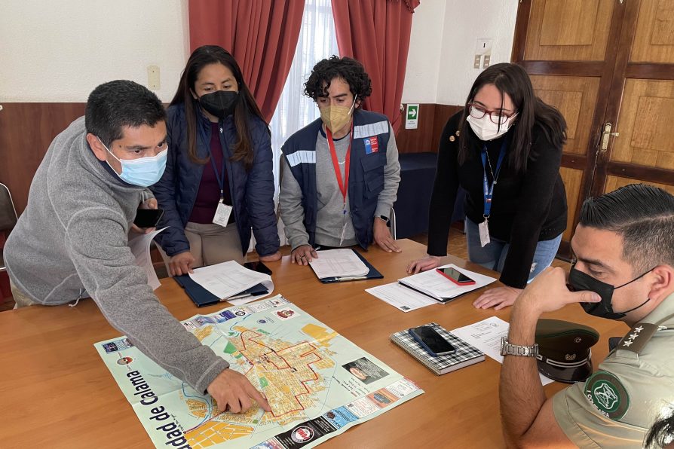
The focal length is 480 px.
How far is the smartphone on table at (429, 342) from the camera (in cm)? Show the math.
Opposite edges: (408, 330), (455, 351)
Actual size across the view ≈ 15.0 cm
Size in pixels = sqrt((455 - 408)^2 + (351 - 330)^2) = 51 px
Distance = focal length * actual size / size in pixels = 480 * 15.0 / 51 = 141.2 cm
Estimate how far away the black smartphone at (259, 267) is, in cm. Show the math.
Opposite edges: (243, 263), (272, 272)
Actual size across the view ≈ 11.9 cm
Size in pixels = sqrt((272 - 243)^2 + (272 - 263)^2) = 30 px
Distance = focal length * actual size / size in pixels = 480 * 11.9 / 30 = 190.4 cm
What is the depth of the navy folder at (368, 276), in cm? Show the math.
Opposite edges: (318, 279), (383, 275)
Actual size across the view ≈ 25.0 cm
Size in pixels = sqrt((383 - 318)^2 + (279 - 275)^2) = 65 px
Distance = focal length * actual size / size in pixels = 480 * 25.0 / 65 = 184.6 cm
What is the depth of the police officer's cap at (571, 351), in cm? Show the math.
Opposite edges: (566, 321), (566, 383)
Actual size across the view ≈ 16.7 cm
Size in pixels = 383 - 321 = 62 px
Distance = focal length * actual size / size in pixels = 480 * 16.7 / 62 = 129.3 cm
